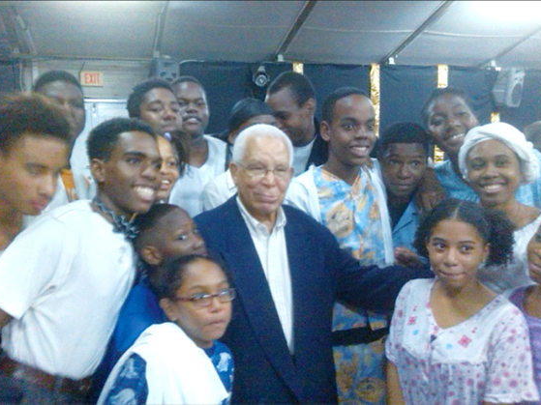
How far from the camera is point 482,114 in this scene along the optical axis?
2622 millimetres

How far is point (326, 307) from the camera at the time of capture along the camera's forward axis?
1.05m

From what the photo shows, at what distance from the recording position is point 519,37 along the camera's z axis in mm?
1637

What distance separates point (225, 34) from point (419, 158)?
0.74m

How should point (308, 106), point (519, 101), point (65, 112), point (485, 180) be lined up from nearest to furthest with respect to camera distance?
point (65, 112)
point (485, 180)
point (308, 106)
point (519, 101)

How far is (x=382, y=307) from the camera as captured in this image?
1.10m

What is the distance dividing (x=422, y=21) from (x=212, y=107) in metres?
1.25

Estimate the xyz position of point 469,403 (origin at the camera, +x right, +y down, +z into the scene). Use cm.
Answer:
(37, 37, 86)

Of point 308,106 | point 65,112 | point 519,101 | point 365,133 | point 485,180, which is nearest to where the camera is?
point 65,112

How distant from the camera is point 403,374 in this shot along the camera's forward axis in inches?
37.9

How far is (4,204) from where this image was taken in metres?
0.84

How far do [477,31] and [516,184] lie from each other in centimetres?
85

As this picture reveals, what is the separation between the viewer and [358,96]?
1302mm

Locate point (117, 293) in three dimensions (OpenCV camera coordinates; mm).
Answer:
(-277, 165, 842)

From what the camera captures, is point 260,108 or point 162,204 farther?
point 260,108

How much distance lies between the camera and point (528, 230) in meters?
1.00

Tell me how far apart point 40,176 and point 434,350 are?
2.60 ft

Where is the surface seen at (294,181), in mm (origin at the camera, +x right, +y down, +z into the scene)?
(66, -58, 1281)

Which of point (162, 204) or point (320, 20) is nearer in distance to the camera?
point (162, 204)

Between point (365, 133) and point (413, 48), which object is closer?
point (365, 133)

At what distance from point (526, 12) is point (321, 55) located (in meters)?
0.70

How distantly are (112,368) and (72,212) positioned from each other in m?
0.28

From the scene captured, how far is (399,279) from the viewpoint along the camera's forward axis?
3.56 ft
